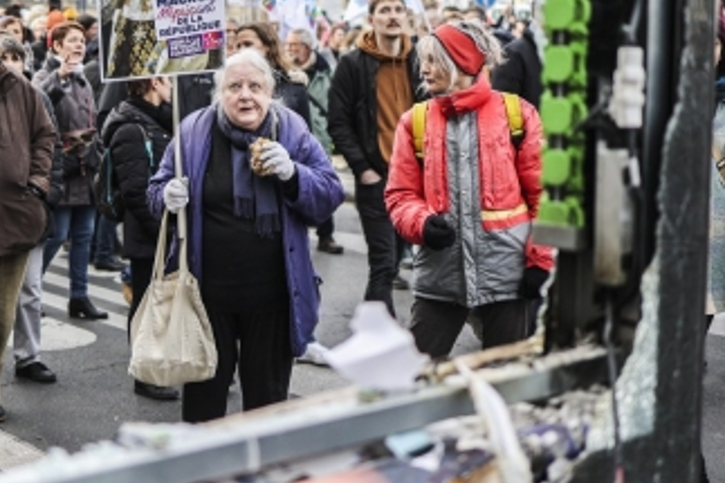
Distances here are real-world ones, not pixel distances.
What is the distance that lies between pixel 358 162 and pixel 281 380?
3.61m

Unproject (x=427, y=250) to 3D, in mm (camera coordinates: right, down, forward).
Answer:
(239, 32, 4931)

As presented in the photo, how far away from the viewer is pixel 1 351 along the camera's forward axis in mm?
6251

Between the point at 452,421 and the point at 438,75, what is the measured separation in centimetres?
301

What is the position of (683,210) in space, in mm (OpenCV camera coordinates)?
(511, -51, 2157)

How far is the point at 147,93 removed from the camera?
644cm

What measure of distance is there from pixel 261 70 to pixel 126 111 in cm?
175

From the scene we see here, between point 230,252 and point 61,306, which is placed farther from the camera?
point 61,306

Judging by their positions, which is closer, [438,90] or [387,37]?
[438,90]

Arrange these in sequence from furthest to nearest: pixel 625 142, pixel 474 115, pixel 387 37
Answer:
1. pixel 387 37
2. pixel 474 115
3. pixel 625 142

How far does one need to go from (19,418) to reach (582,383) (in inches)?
188

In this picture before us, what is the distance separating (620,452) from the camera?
2074mm

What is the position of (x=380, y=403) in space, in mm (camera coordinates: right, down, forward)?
(23, 215, 1785)

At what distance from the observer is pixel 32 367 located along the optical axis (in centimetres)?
700

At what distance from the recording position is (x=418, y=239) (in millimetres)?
4774

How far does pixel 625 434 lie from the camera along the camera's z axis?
2079mm

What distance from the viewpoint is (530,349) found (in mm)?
2135

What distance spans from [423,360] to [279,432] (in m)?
0.30

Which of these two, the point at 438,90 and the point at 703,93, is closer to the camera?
the point at 703,93

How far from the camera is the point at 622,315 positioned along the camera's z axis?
2.10 m

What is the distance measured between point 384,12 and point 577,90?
6.35 meters

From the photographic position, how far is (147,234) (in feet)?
20.8

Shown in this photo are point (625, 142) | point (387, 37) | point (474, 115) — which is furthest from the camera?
point (387, 37)
